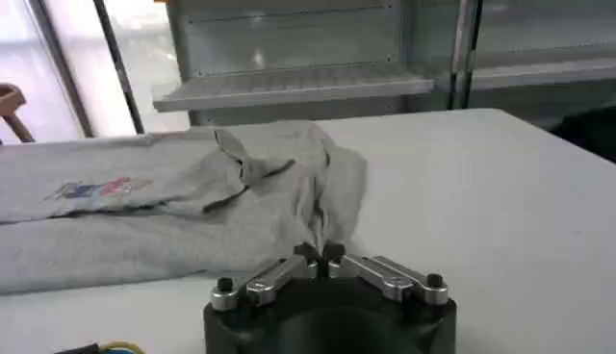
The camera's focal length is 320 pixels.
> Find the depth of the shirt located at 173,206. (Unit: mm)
293 mm
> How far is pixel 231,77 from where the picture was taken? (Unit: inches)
50.0 in
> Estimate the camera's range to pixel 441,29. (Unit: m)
0.970 m
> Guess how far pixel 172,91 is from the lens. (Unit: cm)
112.1 cm
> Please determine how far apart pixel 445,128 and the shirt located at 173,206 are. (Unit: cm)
36.5 cm
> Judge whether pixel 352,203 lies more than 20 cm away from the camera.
Yes
